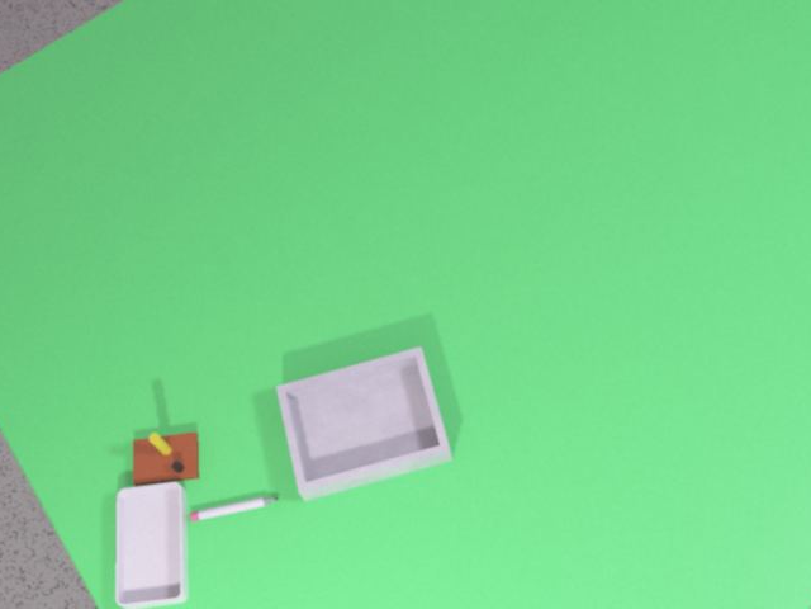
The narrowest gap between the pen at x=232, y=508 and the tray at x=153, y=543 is 0.5 cm.
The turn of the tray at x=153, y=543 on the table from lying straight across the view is 84 degrees.
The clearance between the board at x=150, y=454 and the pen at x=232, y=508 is 3.5 cm.
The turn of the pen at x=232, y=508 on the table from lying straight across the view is 11 degrees.
